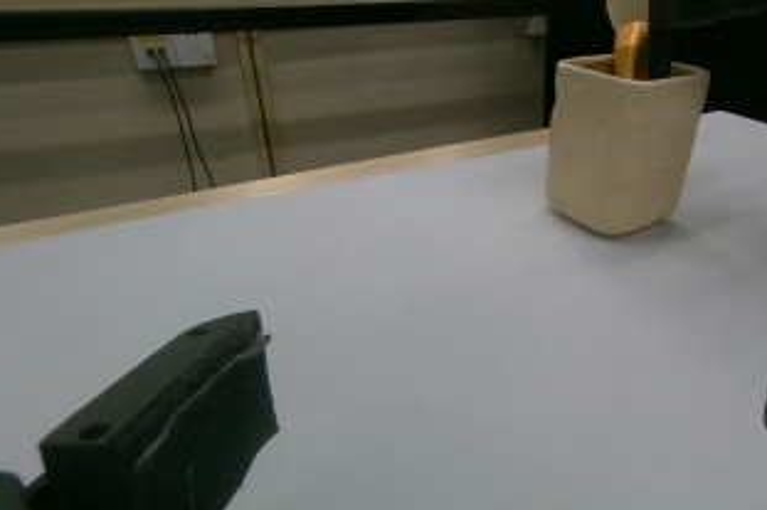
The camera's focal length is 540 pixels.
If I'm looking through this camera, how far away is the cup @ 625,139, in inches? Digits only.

13.3

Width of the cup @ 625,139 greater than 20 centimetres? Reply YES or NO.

NO

